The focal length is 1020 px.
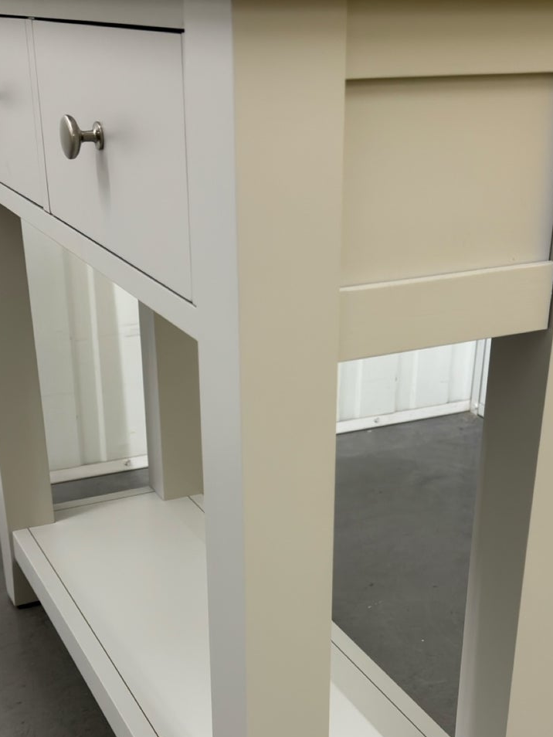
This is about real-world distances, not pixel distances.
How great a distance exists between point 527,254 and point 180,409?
43.1 inches

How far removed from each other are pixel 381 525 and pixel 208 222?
1.44m

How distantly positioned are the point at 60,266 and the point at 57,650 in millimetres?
869

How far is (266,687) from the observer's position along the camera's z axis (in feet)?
2.53

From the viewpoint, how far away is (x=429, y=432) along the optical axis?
2583 mm

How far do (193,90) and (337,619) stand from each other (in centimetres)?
118

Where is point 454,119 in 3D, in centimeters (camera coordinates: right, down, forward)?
(12, -17, 74)

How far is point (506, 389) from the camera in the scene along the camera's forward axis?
2.89 ft

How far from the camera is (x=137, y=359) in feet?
7.53

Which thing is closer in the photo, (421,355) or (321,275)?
(321,275)

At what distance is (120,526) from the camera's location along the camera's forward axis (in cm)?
172

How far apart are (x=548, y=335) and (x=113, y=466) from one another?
165cm

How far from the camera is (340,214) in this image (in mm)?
695

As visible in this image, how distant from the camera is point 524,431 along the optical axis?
862 mm

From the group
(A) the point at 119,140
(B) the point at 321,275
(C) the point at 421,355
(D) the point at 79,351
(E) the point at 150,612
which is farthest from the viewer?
(C) the point at 421,355

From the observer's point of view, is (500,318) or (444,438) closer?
(500,318)

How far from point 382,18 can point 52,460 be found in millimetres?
1764

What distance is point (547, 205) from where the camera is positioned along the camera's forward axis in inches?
31.6

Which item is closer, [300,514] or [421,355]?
[300,514]

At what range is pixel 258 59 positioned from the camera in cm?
64

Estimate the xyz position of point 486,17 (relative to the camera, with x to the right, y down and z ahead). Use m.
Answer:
(0.14, -0.23, 0.73)

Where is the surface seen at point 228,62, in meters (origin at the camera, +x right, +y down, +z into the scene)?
(-0.03, -0.18, 0.64)

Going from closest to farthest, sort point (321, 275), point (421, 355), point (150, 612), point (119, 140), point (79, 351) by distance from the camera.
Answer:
1. point (321, 275)
2. point (119, 140)
3. point (150, 612)
4. point (79, 351)
5. point (421, 355)
